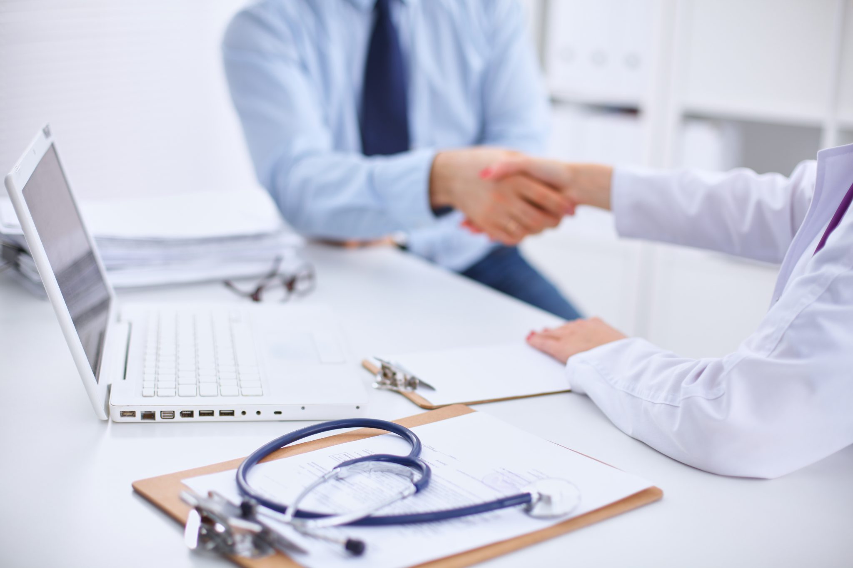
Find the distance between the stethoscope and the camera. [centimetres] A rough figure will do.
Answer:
96 cm
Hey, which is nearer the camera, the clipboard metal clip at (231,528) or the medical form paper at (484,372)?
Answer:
the clipboard metal clip
